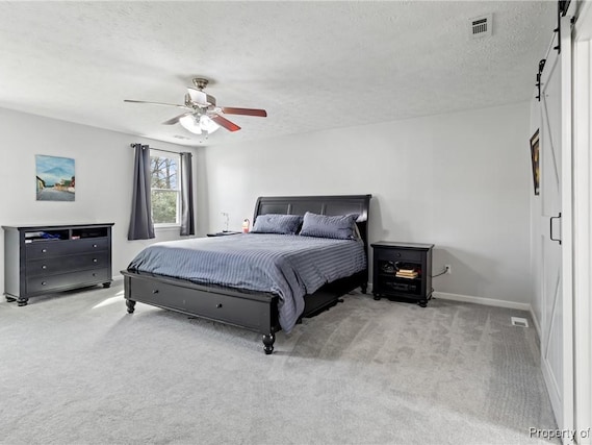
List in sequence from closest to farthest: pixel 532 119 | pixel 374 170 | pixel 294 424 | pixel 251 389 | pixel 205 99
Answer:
pixel 294 424
pixel 251 389
pixel 205 99
pixel 532 119
pixel 374 170

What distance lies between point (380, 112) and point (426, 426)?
11.6 ft

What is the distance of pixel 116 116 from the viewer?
14.6 feet

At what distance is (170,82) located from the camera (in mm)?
3258

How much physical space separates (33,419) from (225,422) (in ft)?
3.55

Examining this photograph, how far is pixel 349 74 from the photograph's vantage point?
3.04 m

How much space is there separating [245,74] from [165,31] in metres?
0.84

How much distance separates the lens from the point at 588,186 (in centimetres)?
152

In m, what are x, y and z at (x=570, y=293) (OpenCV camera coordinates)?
(1.38, 0.35, 1.58)

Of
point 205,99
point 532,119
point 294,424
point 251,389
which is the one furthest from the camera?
point 532,119

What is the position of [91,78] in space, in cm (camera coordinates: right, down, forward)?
(-196, -138, 319)

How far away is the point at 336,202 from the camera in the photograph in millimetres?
4910

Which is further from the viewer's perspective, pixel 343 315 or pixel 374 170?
pixel 374 170

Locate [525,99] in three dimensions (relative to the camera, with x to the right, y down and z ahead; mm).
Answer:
(2647, -1412, 3638)

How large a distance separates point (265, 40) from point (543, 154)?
7.41ft

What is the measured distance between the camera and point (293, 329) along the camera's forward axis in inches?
125

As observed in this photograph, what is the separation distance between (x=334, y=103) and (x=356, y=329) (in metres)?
2.57

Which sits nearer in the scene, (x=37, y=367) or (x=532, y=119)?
(x=37, y=367)

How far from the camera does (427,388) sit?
2107 millimetres

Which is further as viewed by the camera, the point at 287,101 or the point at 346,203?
the point at 346,203

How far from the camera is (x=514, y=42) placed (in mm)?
2407

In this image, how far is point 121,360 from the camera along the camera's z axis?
2.60 metres

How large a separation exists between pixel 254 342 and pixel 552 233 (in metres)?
2.39
